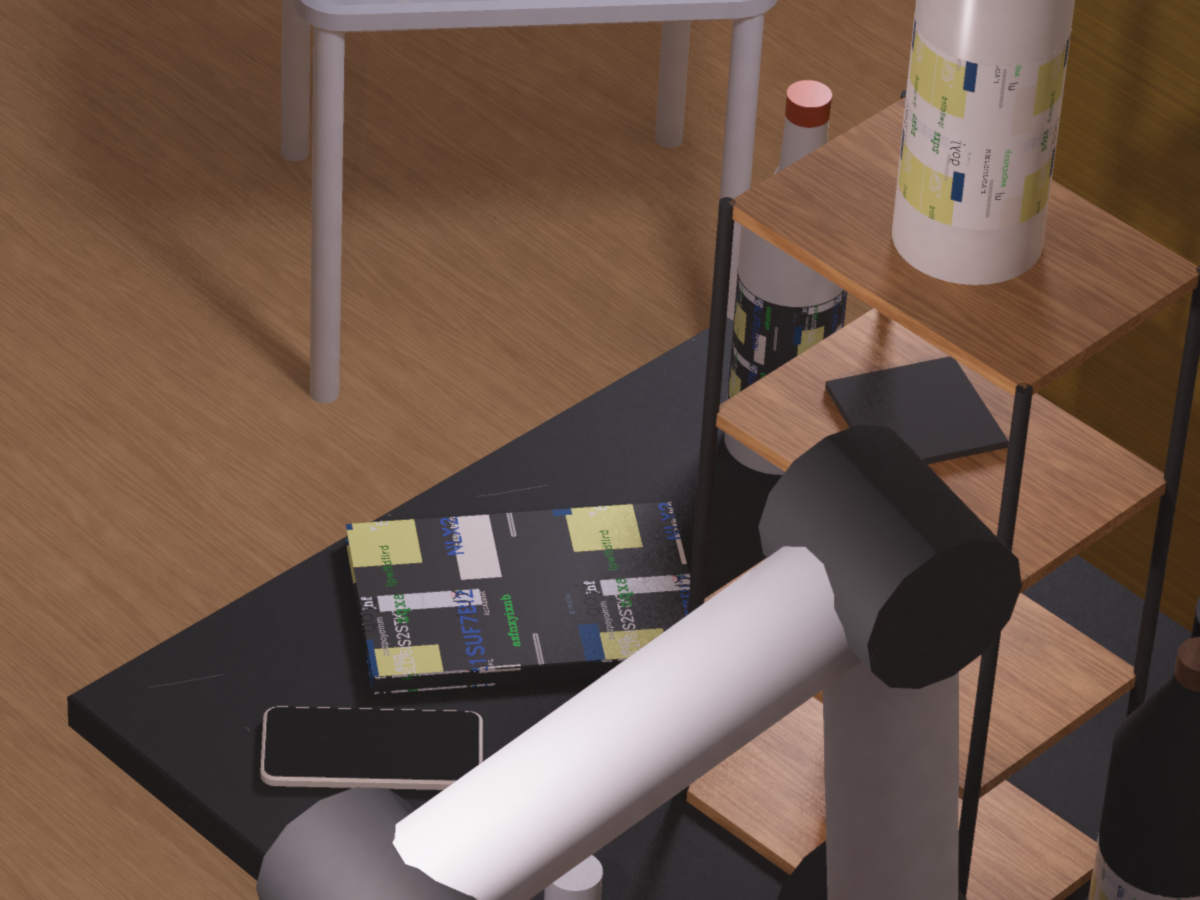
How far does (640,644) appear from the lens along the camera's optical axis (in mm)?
3319

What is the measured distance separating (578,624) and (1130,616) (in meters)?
0.378

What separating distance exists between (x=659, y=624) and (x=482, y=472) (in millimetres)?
206

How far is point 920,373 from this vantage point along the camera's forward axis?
3047mm

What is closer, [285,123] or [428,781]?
[428,781]

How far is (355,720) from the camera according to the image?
10.696 feet

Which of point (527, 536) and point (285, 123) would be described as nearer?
point (527, 536)

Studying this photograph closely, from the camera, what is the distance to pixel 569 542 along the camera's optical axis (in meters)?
3.393

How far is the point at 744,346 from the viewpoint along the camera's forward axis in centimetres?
342.5

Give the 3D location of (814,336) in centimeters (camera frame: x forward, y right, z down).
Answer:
(340.4, 14.6, -7.7)

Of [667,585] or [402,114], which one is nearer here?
[667,585]

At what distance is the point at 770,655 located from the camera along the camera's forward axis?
103.08 inches

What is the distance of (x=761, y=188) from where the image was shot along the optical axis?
2.929 m

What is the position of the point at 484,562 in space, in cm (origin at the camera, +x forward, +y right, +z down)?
(337.4, -7.8, 7.6)

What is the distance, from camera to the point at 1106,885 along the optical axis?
9.810 ft

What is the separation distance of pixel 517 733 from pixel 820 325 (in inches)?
14.28

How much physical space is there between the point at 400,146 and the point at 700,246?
335mm

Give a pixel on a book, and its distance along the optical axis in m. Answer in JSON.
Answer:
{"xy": [514, 594], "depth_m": 3.351}
